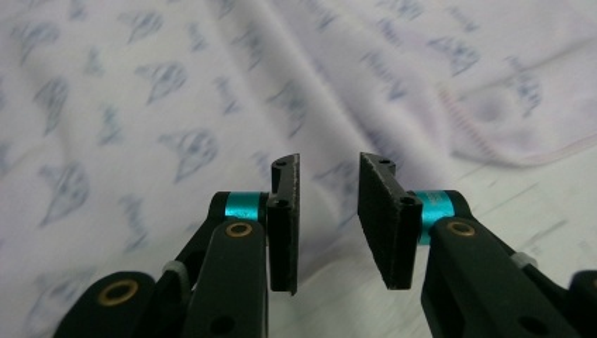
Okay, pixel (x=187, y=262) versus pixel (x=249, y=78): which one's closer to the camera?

pixel (x=187, y=262)

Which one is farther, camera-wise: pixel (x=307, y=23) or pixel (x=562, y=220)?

pixel (x=307, y=23)

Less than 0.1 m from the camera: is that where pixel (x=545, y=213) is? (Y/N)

N

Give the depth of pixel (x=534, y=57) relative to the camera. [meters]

about 0.191 m

